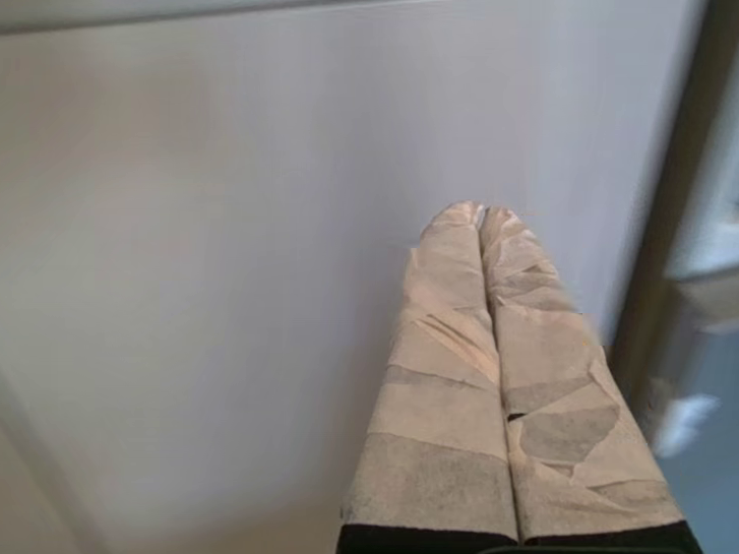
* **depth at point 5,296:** 43 cm
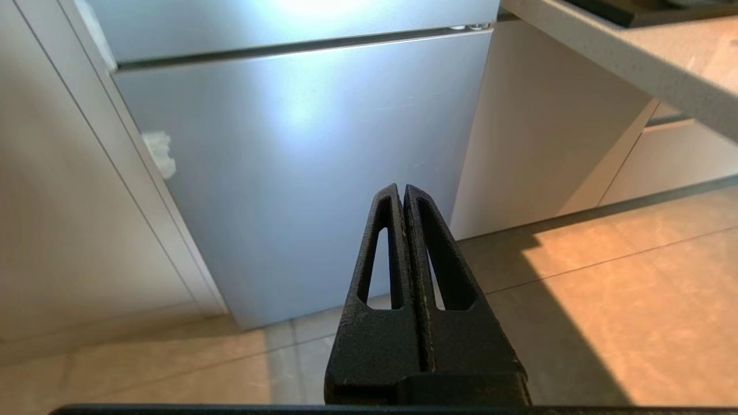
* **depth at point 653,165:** 123 cm
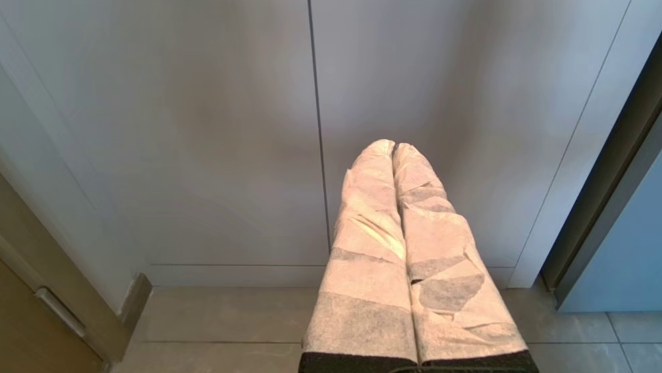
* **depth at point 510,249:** 103 cm
